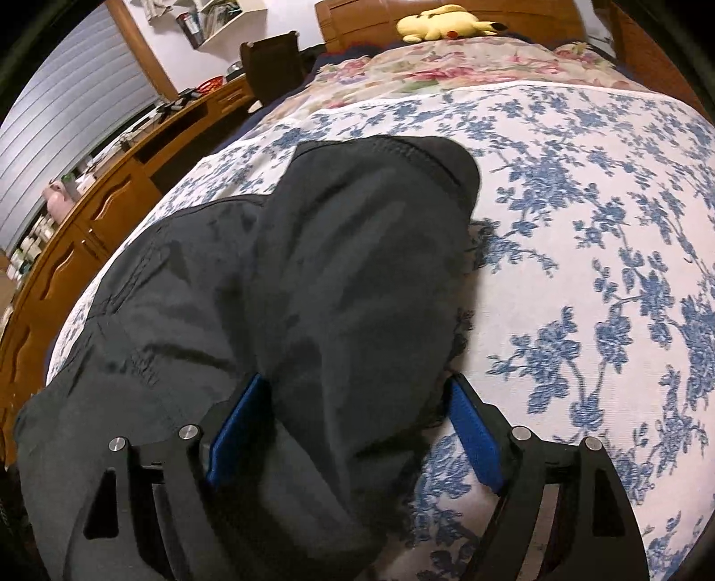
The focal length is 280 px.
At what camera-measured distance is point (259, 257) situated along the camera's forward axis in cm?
13.3

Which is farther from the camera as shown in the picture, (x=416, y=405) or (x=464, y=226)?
(x=464, y=226)

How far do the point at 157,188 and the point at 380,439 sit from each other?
123.7 centimetres

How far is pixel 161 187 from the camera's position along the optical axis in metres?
0.866

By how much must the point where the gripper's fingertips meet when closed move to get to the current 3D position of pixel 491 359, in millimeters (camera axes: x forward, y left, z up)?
(5, -70, 10)

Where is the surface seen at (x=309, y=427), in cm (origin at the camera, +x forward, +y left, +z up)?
(10.6, 1.9, -4.8)

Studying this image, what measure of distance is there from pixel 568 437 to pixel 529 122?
1.080ft

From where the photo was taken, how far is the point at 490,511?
91mm

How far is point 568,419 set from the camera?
0.102 meters

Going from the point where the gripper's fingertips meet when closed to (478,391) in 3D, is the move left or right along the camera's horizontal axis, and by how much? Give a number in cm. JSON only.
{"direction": "right", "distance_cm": 6.0}

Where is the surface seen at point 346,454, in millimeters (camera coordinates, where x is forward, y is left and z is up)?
(93, 4, -53)

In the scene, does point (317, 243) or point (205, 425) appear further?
point (317, 243)

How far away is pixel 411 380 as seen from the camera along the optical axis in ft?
0.343

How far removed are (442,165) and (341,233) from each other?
70 mm

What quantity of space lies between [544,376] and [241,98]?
5.244 ft

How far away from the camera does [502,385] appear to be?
125 millimetres

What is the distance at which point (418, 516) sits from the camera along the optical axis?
0.101 m

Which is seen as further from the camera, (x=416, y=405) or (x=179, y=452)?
(x=416, y=405)

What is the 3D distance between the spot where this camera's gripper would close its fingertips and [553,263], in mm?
141

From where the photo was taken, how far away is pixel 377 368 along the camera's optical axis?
0.102 m

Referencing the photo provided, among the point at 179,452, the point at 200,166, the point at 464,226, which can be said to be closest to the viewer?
the point at 179,452

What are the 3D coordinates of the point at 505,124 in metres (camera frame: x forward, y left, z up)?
(0.238, -0.171, 0.212)

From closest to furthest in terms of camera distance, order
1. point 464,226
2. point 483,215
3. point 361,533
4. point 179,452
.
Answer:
point 179,452
point 361,533
point 464,226
point 483,215

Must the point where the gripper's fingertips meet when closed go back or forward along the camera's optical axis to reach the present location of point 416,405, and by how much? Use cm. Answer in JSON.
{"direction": "back", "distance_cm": 2.6}

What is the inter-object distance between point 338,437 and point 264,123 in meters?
0.659

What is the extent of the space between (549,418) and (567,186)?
191 millimetres

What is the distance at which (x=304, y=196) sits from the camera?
12.4 cm
